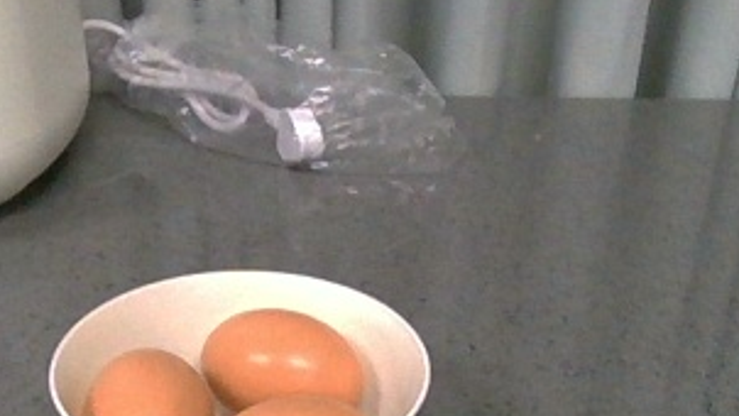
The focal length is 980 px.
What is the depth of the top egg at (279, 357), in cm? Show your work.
True size ≈ 5.4 cm
Edge pixels: (201, 361), (355, 355)
Size in pixels = √((355 - 201)² + (361 - 355)²) = 154 px
Depth = focal length · true size / size in pixels = 980 · 5.4 / 154 = 34.4 cm
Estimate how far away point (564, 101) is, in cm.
71.2
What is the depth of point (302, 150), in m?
0.570
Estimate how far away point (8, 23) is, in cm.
45.9
